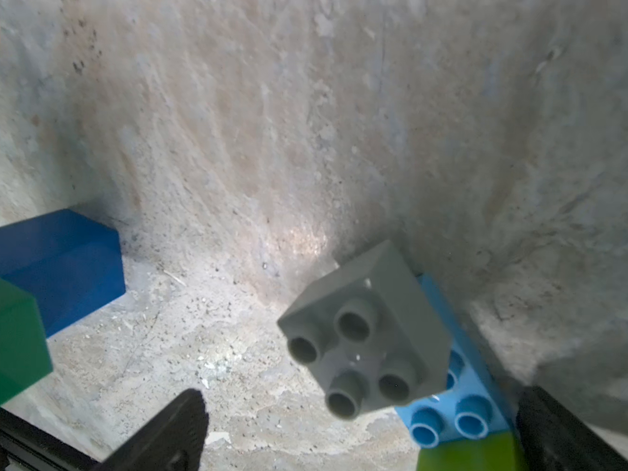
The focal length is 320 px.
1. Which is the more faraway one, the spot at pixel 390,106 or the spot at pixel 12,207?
spot at pixel 12,207
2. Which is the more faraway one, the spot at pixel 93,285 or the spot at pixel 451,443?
spot at pixel 93,285
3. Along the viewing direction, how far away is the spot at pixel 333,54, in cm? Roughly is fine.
8
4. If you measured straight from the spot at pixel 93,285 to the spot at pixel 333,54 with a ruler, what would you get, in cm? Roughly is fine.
13
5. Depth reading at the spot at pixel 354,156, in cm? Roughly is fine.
9
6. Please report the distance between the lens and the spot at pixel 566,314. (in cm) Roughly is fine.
8
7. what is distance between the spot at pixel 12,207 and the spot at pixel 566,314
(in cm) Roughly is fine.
24
